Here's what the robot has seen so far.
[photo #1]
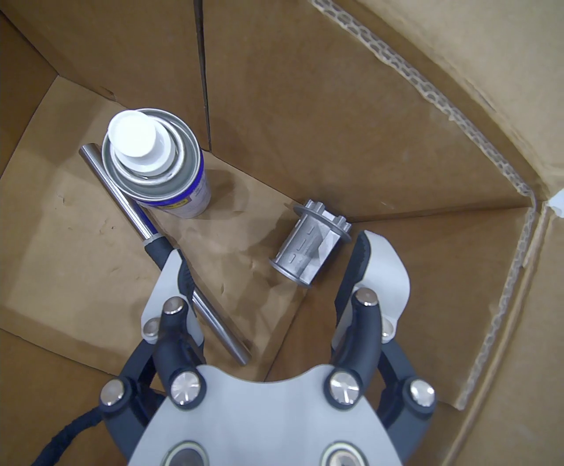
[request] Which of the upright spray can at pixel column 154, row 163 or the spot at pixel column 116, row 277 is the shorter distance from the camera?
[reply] upright spray can at pixel column 154, row 163
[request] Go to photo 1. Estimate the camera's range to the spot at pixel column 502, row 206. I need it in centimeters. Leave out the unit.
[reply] 8.7
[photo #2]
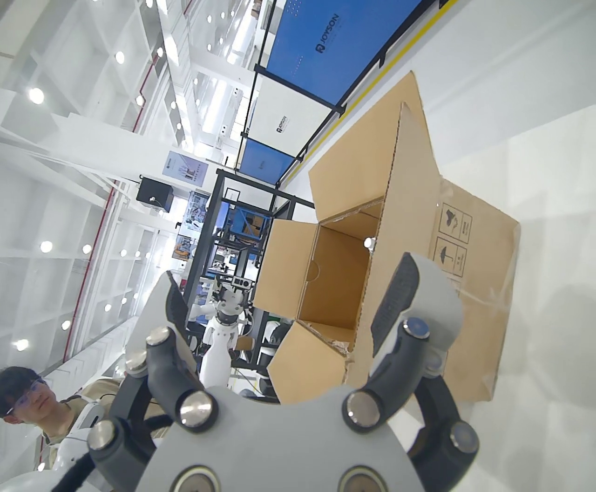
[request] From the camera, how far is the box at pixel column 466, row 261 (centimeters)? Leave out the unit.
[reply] 25.4
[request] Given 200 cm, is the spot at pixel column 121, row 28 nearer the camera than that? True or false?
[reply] False
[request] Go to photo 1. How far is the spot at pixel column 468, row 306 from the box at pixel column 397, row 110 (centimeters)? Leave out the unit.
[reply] 8.5
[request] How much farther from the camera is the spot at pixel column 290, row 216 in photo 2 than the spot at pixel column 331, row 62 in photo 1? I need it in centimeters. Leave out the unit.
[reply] 98.9
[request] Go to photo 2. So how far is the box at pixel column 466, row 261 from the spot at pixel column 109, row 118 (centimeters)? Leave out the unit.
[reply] 505.2
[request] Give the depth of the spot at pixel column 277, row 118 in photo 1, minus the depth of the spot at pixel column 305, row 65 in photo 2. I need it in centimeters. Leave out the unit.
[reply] -222.0
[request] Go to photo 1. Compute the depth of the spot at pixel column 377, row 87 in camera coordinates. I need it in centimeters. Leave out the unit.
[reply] 6.5
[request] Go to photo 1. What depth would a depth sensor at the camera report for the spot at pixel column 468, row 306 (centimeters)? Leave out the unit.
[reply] 8.7
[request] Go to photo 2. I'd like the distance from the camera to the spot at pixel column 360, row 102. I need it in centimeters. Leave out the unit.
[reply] 238.6
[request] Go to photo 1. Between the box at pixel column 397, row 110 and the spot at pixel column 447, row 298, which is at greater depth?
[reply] spot at pixel column 447, row 298
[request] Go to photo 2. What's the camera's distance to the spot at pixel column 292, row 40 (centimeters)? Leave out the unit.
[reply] 207.7
